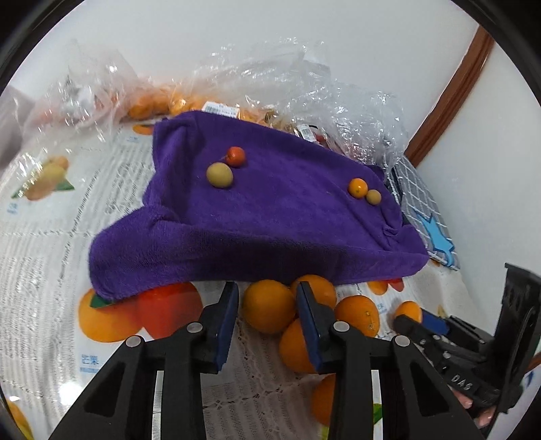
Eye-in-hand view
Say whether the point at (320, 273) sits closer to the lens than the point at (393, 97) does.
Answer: Yes
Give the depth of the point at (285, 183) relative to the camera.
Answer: That's 0.243 metres.
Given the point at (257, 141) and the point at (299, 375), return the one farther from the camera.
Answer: The point at (257, 141), by depth.
